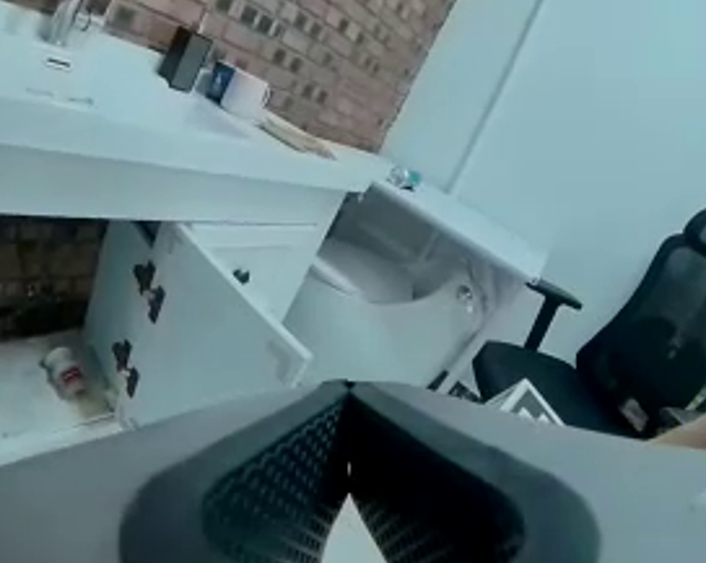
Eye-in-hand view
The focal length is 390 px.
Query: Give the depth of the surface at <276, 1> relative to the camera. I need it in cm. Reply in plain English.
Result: The distance between the lens and the surface at <276, 1> is 86.3 cm.
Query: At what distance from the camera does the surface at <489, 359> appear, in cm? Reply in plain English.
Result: From the lens, the surface at <489, 359> is about 106.9 cm away.
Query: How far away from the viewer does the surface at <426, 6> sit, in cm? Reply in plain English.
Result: From where the picture was taken, the surface at <426, 6> is about 131.2 cm away.
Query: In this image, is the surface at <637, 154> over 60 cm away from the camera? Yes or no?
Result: yes
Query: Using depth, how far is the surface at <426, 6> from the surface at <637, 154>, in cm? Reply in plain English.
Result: From the surface at <426, 6> to the surface at <637, 154> it is 100.1 cm.
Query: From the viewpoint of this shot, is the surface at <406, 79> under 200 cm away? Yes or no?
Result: yes
